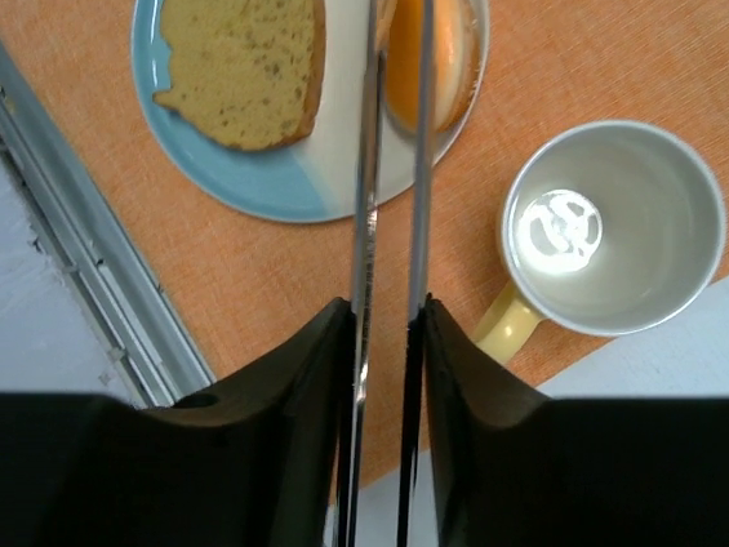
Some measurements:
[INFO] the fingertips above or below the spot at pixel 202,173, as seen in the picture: below
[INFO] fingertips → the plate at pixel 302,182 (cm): 16.6
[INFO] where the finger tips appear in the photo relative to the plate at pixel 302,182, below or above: below
